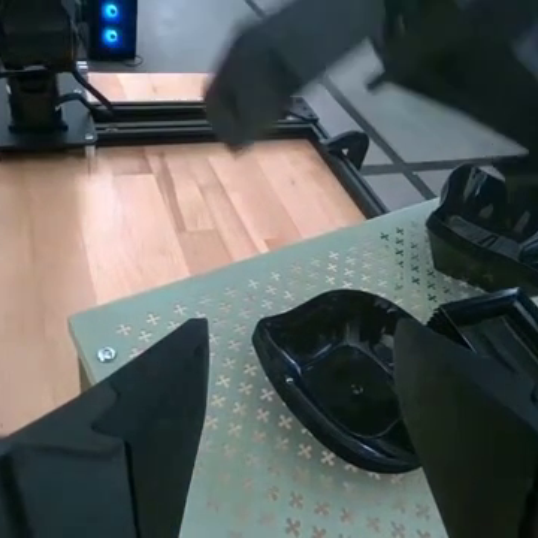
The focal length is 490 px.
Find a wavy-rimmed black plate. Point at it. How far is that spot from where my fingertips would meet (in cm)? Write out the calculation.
Where the fingertips would meet: at (300, 348), depth ≈ 10.9 cm
Wavy-rimmed black plate: at (350, 372), depth ≈ 24.2 cm
Ahead = object depth − fingertip depth = 24.2 − 10.9 = 13.3 cm
Right of the fingertips ≈ 3.8 cm
Down from the fingertips ≈ 3.5 cm
Total distance = √(ahead² + right² + down²) = √(13.3² + 3.8² + 3.5²) = 14.3 cm
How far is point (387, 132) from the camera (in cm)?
254.5
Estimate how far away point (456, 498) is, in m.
0.079
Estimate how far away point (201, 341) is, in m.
0.093
